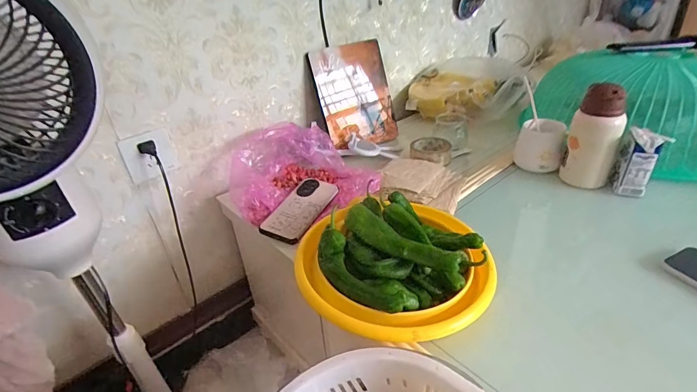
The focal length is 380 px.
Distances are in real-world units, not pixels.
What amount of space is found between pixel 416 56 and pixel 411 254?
2.534 ft

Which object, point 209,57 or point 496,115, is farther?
point 496,115

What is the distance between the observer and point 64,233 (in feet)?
1.519

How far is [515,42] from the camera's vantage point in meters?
1.355

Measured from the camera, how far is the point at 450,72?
111.6cm

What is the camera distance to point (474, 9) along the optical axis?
1.137 m

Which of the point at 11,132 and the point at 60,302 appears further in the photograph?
the point at 60,302

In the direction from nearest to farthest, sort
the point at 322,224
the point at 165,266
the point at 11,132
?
the point at 11,132 → the point at 322,224 → the point at 165,266

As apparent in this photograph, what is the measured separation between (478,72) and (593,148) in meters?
0.582

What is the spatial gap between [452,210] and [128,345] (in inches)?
22.46

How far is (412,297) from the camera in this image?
1.508 ft

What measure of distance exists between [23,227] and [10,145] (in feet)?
0.324

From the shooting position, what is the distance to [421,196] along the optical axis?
68.5 cm

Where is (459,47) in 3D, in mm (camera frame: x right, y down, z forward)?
(342, -455, 1170)

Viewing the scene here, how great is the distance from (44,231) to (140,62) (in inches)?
13.08

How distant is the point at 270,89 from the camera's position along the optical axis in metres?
0.814

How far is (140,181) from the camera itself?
70.3cm

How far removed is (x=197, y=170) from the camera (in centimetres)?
77.0

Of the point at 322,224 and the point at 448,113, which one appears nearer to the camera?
the point at 322,224

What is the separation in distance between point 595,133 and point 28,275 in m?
0.991

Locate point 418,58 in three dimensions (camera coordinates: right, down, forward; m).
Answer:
(0.199, -0.389, 1.079)

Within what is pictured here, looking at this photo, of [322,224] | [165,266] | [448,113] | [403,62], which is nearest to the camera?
[322,224]

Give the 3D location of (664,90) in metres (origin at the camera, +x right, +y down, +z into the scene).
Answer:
(0.588, -0.196, 0.709)
